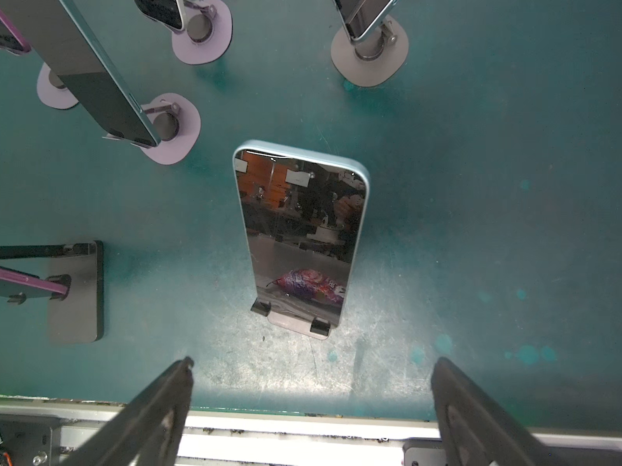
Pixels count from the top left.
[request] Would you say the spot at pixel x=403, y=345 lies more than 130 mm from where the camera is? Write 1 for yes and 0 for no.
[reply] 1
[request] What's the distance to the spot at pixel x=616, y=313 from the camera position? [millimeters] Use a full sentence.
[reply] In this image, the depth of the spot at pixel x=616, y=313 is roughly 248 mm.
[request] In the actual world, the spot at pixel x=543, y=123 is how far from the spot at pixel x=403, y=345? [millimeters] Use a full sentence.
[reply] The spot at pixel x=543, y=123 and the spot at pixel x=403, y=345 sit about 256 mm from each other.
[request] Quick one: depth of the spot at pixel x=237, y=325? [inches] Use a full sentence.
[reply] The estimated depth of the spot at pixel x=237, y=325 from the camera is 11.8 in.
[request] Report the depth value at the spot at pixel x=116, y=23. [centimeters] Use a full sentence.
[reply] Relative to the camera, the spot at pixel x=116, y=23 sits at a depth of 35.7 cm.
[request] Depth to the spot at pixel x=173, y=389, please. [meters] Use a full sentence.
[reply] The camera is separated from the spot at pixel x=173, y=389 by 0.088 m.
